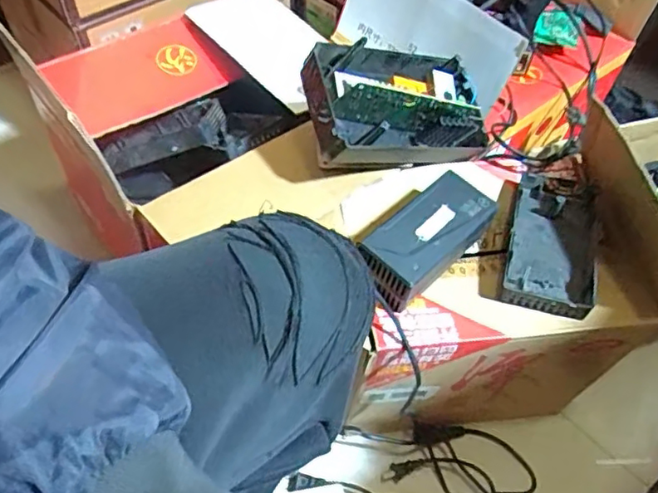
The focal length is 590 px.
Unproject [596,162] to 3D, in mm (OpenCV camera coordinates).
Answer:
(304, -96, 664)

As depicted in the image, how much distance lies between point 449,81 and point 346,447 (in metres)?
0.492

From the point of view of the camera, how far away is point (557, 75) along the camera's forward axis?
84.3 cm

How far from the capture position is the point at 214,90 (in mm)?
825

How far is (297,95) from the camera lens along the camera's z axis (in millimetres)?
755

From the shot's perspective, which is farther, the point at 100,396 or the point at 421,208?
the point at 421,208

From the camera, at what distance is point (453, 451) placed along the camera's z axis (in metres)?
0.784

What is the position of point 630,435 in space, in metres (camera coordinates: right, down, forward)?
(0.473, 0.297, 0.920)

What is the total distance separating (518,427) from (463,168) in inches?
15.00

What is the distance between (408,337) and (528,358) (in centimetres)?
15.6

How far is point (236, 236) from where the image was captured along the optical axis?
0.350 meters

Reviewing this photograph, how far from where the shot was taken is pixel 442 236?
59.2cm

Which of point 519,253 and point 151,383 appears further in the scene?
point 519,253

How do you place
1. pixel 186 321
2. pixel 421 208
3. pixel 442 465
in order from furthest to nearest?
pixel 442 465, pixel 421 208, pixel 186 321

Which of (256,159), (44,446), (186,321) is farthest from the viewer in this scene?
(256,159)

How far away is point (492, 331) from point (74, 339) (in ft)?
1.396

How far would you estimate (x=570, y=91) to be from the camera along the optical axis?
32.33 inches

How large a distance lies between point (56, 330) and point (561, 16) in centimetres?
86.6

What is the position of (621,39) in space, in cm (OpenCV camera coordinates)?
(42.8, -30.4, 85.8)

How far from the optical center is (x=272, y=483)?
1.247 ft

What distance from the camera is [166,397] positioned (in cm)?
25.8

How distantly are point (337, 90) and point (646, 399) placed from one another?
28.21 inches

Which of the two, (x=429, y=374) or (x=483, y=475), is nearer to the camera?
(x=429, y=374)
